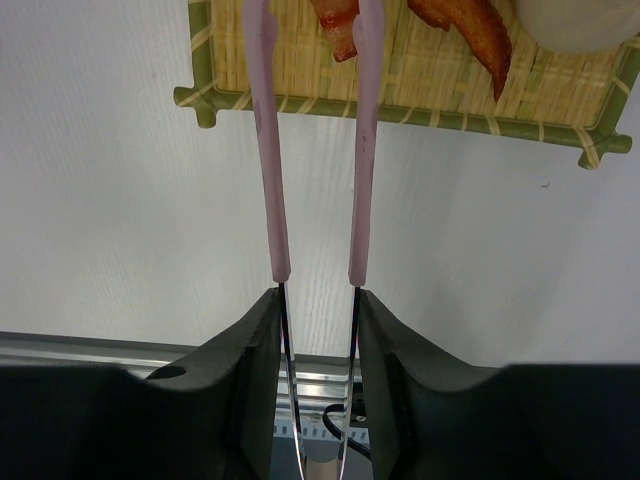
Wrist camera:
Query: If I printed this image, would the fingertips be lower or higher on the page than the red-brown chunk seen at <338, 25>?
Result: lower
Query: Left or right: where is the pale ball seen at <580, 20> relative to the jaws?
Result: right
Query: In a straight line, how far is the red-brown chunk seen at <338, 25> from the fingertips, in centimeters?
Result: 11.4 centimetres
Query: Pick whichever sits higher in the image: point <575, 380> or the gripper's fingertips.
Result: the gripper's fingertips
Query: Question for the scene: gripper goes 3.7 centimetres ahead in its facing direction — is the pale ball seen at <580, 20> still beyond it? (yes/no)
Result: yes
